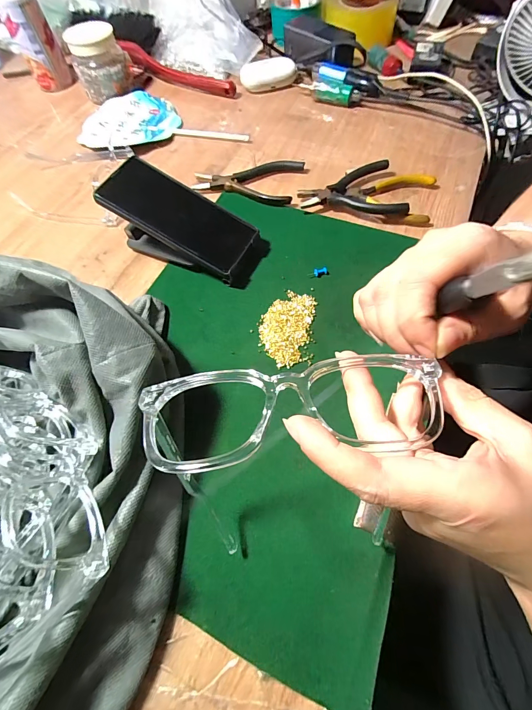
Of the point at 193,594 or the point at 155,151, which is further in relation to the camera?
the point at 155,151

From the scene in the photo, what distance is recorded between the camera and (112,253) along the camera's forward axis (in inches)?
16.38

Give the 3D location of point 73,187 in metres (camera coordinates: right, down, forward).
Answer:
(-0.269, -0.236, 0.483)

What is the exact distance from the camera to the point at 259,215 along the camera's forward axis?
0.43 meters

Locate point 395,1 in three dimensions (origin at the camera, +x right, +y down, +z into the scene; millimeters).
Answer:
(232, -628, 589)

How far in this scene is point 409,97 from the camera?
1.711 ft

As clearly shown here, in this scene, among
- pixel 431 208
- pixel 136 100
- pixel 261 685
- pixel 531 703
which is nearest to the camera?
pixel 261 685

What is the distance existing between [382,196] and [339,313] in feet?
0.63

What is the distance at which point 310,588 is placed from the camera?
241 mm

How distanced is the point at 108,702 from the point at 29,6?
2.783 ft

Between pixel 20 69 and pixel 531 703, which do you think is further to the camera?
pixel 20 69

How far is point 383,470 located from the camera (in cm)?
12.4

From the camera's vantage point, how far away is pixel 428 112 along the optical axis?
49.9cm

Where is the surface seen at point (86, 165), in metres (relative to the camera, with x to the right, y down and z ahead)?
(-0.260, -0.277, 0.502)

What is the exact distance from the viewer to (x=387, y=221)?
1.310 ft

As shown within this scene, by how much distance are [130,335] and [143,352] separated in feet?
0.05

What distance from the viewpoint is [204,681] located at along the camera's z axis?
0.734 ft

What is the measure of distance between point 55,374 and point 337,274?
0.922ft

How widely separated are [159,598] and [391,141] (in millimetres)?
599

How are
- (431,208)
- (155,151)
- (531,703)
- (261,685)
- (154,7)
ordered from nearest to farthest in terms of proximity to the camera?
(261,685), (531,703), (431,208), (155,151), (154,7)

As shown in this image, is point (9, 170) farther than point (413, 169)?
Yes

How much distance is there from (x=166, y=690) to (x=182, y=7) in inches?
35.01

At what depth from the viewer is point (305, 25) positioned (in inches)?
22.32
